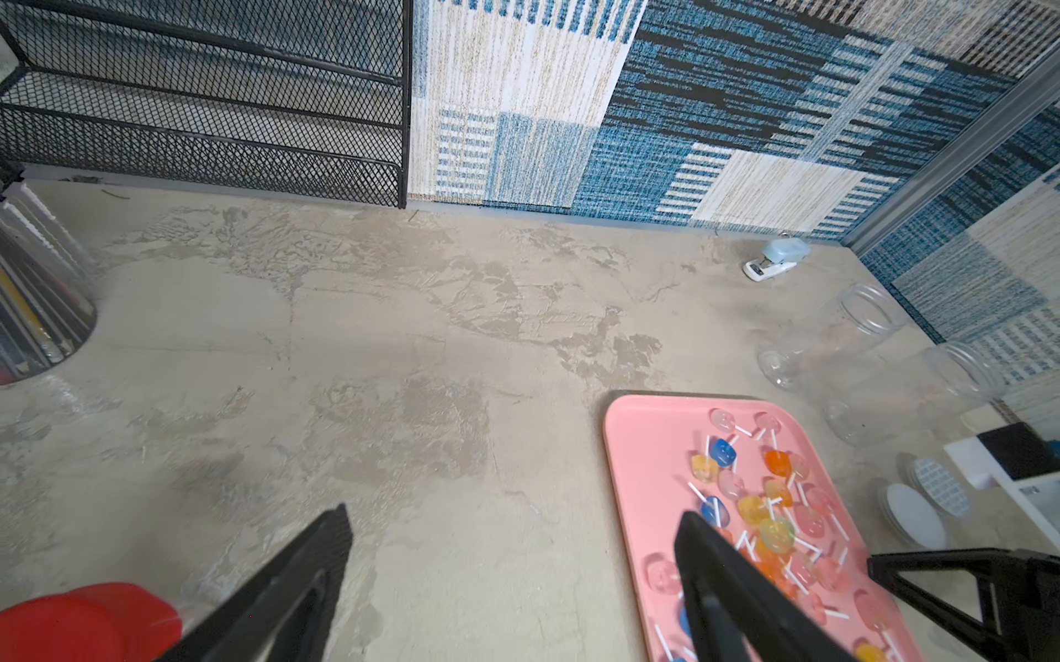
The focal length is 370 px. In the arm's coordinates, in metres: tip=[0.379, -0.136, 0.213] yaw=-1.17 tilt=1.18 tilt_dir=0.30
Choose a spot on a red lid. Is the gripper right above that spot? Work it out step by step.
Red lid: at (86, 618)
Where the gripper would land: (445, 607)
Offset right in the picture ≈ -0.137 m
Offset up in the picture ≈ -0.013 m
Picture right, in the arm's axes = (cos(yaw), sin(yaw)) = (cos(-1.17), sin(-1.17)) = (0.390, -0.921)
Picture up, in the arm's axes = (-sin(yaw), cos(yaw)) = (0.921, 0.390)
Move = offset right × picture right + offset up × picture up = -0.137 × (0.390, -0.921) + (-0.013) × (0.921, 0.390) = (-0.065, 0.121) m
Goal = tip + move = (0.379, -0.136) + (-0.065, 0.121) = (0.314, -0.015) m
Distance to move = √((-0.065)² + 0.121²) = 0.137 m
Lined up (within 0.02 m)? 0.137 ≥ 0.02, so no
